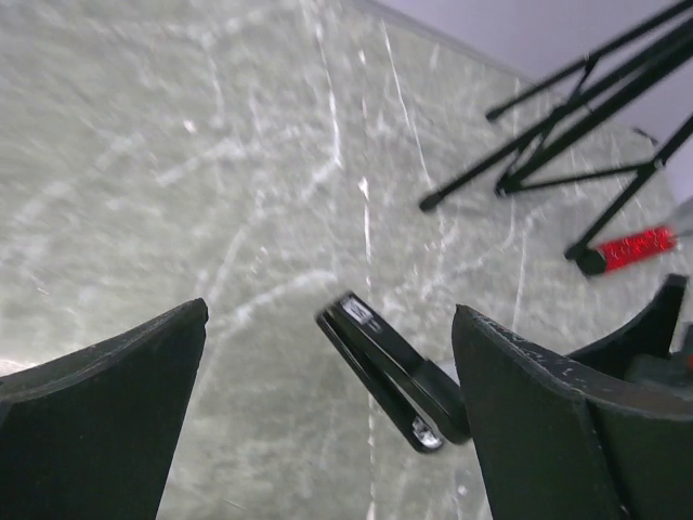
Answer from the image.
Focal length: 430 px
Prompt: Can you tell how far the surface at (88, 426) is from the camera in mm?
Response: 82mm

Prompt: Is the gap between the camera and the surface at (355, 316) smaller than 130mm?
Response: Nope

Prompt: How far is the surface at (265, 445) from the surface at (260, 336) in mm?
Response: 81mm

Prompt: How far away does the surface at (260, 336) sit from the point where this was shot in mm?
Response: 336mm

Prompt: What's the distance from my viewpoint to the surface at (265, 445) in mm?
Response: 306mm

